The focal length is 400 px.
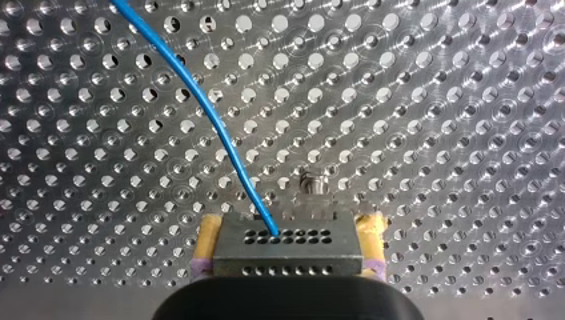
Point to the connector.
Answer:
[293, 236]

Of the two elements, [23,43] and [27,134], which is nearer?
[23,43]

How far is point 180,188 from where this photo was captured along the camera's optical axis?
29.9 cm

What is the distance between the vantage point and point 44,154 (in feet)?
0.950

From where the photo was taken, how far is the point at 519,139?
26.8 cm

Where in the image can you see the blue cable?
(201, 100)

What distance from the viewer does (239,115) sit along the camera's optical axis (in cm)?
27.0

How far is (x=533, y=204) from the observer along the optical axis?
29.0 cm

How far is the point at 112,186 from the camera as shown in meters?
0.299

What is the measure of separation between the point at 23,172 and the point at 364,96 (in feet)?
0.827

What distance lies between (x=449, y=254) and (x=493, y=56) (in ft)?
0.493

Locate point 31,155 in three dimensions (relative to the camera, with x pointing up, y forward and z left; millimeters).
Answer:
(12, 290, 182)

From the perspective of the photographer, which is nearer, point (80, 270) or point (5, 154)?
point (5, 154)

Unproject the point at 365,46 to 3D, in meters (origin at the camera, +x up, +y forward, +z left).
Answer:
(0.076, 0.245, -0.050)

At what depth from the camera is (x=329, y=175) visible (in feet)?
0.942

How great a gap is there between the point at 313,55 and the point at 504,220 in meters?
0.186

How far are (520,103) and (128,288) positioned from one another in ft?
1.084

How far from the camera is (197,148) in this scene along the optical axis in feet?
0.928
